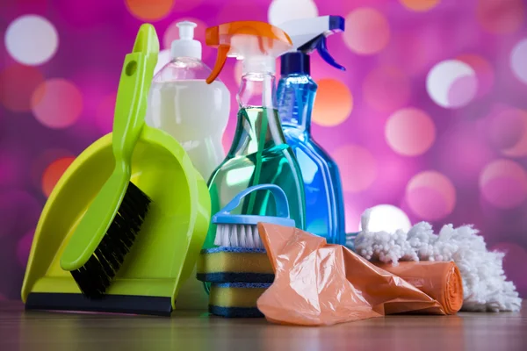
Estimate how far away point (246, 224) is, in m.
1.239
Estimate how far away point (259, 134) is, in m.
1.343
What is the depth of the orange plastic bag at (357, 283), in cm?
123.0
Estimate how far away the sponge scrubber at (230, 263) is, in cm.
122.9
